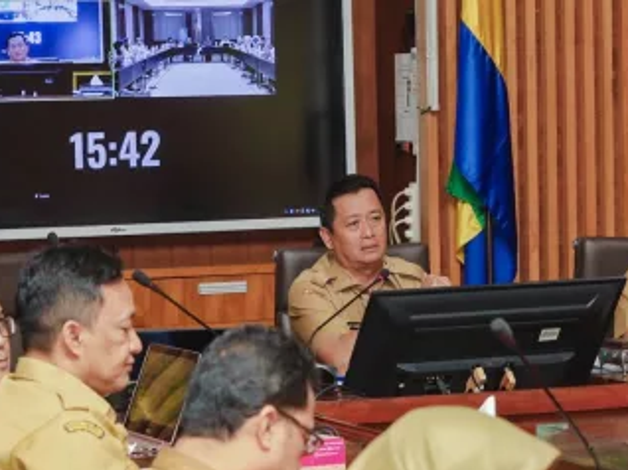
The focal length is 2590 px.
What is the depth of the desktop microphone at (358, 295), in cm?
803.2
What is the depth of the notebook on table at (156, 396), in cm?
607.4
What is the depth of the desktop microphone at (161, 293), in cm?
612.8
